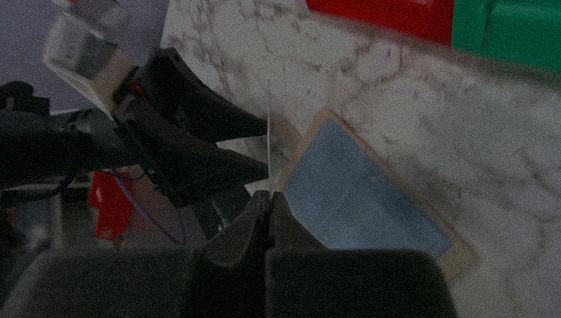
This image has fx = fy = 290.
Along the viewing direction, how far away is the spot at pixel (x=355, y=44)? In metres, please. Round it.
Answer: ~0.24m
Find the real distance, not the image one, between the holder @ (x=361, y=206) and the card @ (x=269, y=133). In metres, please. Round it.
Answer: ~0.12m
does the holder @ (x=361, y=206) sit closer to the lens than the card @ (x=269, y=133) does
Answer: Yes
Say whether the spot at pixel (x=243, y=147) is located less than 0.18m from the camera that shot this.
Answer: No
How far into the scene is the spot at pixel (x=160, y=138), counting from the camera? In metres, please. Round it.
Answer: ~0.20m
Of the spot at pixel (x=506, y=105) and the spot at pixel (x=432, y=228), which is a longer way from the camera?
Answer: The spot at pixel (x=432, y=228)
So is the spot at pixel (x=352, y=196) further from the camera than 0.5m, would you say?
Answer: No
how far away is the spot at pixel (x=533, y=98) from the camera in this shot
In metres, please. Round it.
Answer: ~0.15m
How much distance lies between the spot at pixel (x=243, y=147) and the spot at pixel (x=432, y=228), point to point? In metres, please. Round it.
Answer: ~0.24m
